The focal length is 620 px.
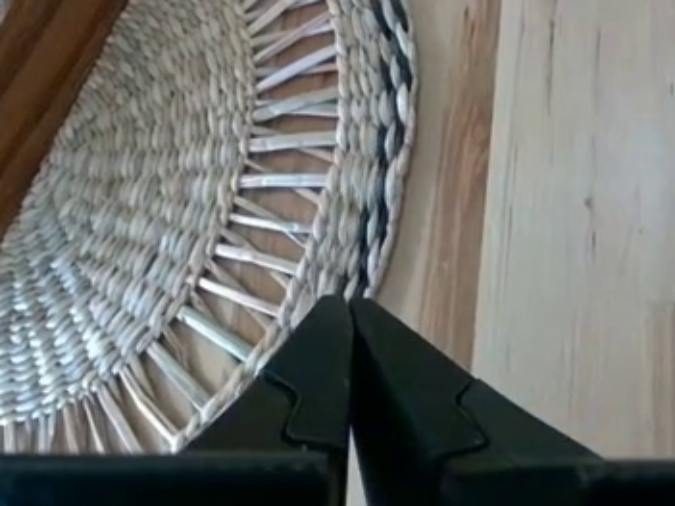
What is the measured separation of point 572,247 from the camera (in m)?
0.189

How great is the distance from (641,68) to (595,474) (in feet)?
0.612

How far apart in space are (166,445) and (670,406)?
0.161 metres

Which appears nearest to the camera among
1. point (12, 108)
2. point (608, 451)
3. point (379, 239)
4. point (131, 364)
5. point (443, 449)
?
point (443, 449)

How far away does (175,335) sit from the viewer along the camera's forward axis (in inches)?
9.15

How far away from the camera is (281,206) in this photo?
22.9cm

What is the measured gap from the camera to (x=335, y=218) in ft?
0.713

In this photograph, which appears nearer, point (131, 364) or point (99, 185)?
point (131, 364)

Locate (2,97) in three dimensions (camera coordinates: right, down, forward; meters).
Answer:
(-0.146, -0.068, 0.259)

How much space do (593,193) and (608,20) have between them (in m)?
0.058

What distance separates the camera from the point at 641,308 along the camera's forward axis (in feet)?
0.587

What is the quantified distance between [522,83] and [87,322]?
188 millimetres

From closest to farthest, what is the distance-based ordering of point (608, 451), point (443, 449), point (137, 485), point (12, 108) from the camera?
1. point (137, 485)
2. point (443, 449)
3. point (608, 451)
4. point (12, 108)

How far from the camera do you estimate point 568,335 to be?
0.185 meters

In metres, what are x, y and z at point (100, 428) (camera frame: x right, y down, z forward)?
(-0.091, 0.067, 0.235)

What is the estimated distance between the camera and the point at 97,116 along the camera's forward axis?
0.902 ft

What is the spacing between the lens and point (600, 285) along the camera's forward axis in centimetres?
18.4

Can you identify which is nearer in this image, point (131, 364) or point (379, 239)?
point (379, 239)

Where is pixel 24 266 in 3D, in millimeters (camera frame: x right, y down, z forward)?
(-140, 6, 270)

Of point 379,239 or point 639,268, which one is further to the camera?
point 379,239

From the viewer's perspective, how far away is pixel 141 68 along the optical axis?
27.1 centimetres

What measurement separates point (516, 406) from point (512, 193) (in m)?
0.138

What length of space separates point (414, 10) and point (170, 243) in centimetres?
12.8
